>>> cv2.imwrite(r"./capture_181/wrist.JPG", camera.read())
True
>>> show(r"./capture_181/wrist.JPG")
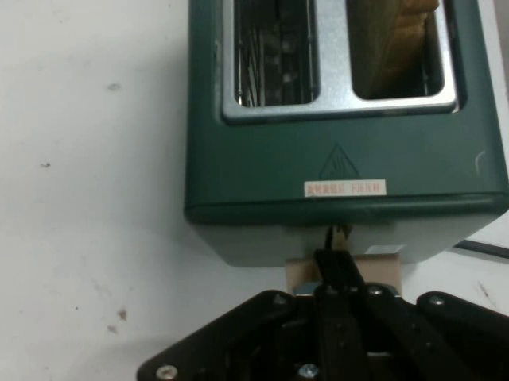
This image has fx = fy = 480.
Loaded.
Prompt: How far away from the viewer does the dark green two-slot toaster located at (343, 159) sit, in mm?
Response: The dark green two-slot toaster located at (343, 159) sits about 186 millimeters away.

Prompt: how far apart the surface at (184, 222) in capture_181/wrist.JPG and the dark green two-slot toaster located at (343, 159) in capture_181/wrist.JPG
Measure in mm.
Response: About 197 millimeters, straight-line.

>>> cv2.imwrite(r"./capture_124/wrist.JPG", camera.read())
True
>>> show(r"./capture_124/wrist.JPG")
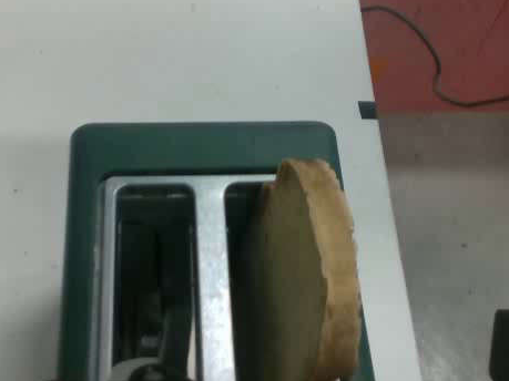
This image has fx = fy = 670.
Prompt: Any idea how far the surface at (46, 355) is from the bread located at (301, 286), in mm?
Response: 240 millimeters or so.

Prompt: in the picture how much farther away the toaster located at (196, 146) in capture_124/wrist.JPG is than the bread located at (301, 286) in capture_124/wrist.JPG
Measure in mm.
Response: Just about 65 millimeters.

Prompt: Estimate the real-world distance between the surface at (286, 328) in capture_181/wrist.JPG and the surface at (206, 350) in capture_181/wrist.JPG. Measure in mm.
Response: Best guess: 27 millimeters.

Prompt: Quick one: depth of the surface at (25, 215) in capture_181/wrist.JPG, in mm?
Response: The surface at (25, 215) in capture_181/wrist.JPG sits about 371 millimeters away.

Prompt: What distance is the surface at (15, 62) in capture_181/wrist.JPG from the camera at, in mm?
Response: Looks like 411 millimeters.

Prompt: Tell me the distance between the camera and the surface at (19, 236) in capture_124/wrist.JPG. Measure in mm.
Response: Around 463 millimeters.

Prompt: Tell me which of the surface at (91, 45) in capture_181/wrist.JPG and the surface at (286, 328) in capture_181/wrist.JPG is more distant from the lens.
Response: The surface at (91, 45) in capture_181/wrist.JPG is more distant.

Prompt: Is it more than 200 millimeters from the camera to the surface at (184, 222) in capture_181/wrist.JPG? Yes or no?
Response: yes

